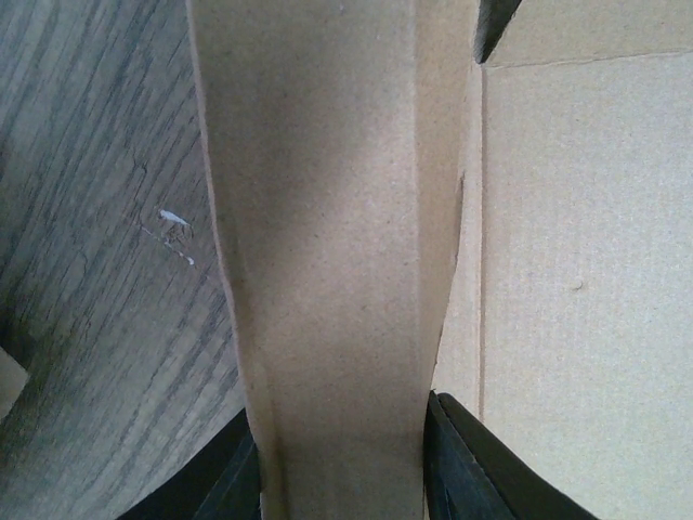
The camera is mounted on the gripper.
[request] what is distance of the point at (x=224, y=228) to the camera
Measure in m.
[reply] 0.071 meters
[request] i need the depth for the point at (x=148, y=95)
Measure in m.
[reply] 0.151 meters
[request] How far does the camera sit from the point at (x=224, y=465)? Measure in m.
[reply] 0.061 meters
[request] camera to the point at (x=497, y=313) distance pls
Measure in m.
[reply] 0.153 meters
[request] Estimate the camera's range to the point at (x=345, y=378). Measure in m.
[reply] 0.079 meters
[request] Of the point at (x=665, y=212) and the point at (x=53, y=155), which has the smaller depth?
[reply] The point at (x=665, y=212)
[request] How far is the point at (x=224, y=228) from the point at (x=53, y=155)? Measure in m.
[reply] 0.134 meters
